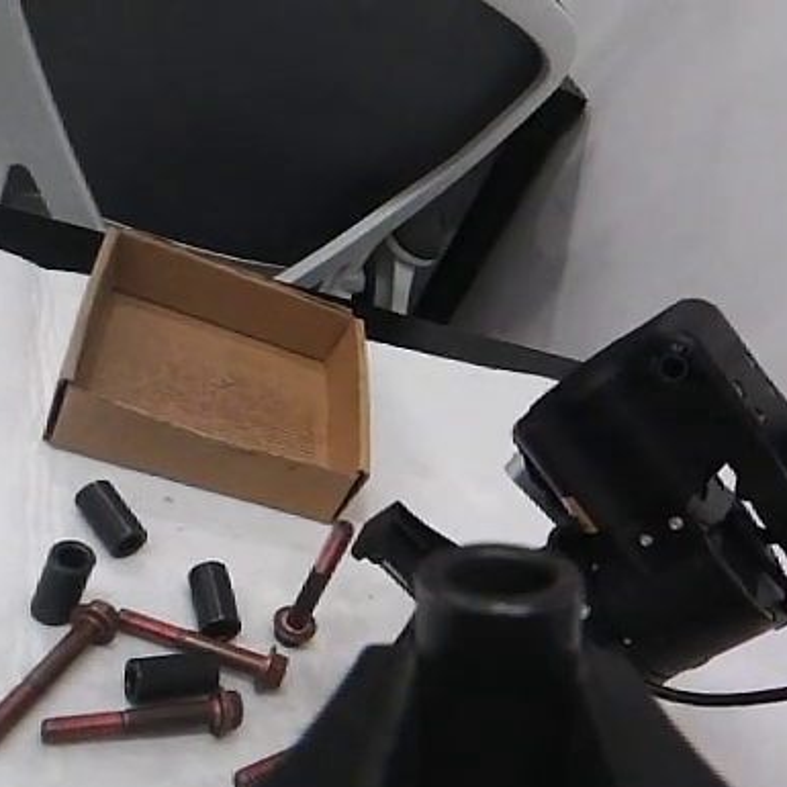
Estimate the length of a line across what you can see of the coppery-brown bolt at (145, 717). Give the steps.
Real size ≈ 7.2 cm
Edge pixels: (43, 722), (241, 713)
Apparent size = √((241 − 43)² + (722 − 713)²) = 198 px
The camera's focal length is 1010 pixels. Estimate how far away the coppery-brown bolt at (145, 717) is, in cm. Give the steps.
Distance = focal length × real size ÷ apparent size = 1010 × 7.2 ÷ 198 = 36.7 cm
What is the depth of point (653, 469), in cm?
32.8
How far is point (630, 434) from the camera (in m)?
0.33
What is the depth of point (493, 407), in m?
0.72
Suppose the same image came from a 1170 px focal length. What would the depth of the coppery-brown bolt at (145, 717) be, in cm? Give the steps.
Distance = focal length × real size ÷ apparent size = 1170 × 7.2 ÷ 198 = 42.5 cm
